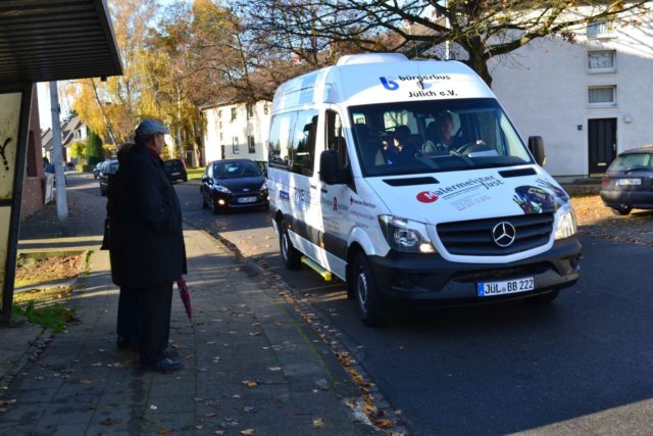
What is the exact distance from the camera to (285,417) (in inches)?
195

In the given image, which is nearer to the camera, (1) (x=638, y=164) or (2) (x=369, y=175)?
(2) (x=369, y=175)

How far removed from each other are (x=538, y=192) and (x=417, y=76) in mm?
2148

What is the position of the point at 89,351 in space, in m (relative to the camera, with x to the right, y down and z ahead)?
(-2.16, 1.22, 6.71)

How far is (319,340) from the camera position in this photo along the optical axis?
717 cm

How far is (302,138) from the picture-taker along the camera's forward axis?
9828mm

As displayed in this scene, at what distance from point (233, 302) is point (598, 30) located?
90.6ft

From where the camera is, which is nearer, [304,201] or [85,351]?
[85,351]

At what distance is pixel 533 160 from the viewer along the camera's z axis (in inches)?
312

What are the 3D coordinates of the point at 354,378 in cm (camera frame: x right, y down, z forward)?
(23, 129, 594)

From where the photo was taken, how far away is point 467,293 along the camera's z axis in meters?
6.66

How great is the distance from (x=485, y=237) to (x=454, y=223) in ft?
1.04

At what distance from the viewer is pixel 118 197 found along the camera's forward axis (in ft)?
20.0

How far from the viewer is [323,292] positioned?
9.66 metres

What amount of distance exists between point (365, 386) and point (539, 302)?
10.0 ft

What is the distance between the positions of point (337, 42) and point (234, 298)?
13.0m

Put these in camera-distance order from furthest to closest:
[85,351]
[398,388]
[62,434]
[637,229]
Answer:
[637,229] → [85,351] → [398,388] → [62,434]

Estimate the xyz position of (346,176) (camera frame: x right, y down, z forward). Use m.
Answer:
(0.21, -0.44, 7.70)

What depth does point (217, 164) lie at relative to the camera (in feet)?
78.9

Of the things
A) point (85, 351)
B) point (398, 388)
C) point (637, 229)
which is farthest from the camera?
point (637, 229)

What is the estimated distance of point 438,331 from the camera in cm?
727

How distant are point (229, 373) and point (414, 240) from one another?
2.03 metres

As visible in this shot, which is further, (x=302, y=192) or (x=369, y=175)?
(x=302, y=192)
